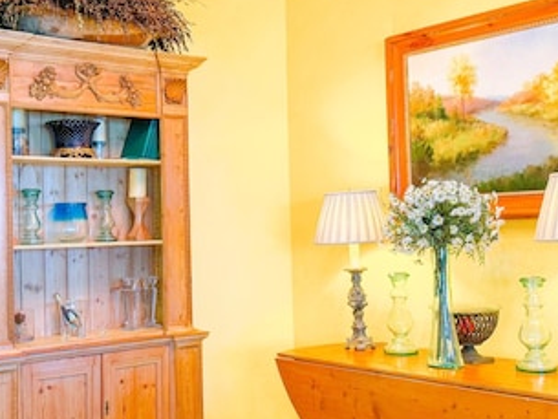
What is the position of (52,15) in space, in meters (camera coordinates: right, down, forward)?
(-1.04, -0.89, 3.54)

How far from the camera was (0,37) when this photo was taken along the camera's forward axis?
11.0ft

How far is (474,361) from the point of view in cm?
329

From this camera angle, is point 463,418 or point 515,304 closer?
point 463,418

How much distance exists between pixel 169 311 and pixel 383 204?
47.2 inches

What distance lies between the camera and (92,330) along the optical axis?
155 inches

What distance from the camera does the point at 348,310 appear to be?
4205 millimetres

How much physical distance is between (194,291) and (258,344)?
0.47 meters

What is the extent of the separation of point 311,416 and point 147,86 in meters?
1.76

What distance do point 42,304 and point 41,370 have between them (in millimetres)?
415

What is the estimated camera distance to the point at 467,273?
3671 mm

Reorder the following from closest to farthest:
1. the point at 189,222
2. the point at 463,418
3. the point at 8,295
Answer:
the point at 463,418 → the point at 8,295 → the point at 189,222

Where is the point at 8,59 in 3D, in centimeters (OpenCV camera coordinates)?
(-121, -67, 342)

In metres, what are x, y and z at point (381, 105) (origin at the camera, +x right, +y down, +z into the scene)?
(0.51, -0.52, 4.02)

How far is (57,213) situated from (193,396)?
45.3 inches

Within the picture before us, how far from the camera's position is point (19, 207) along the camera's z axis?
12.2ft

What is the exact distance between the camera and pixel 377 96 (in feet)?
13.2

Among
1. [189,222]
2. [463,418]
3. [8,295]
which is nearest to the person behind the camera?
[463,418]

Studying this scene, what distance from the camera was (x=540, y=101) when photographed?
11.1ft

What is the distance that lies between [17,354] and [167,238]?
3.09 feet

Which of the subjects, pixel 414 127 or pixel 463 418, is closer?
pixel 463 418

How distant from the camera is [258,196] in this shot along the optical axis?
447 centimetres

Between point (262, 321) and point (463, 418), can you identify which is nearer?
point (463, 418)
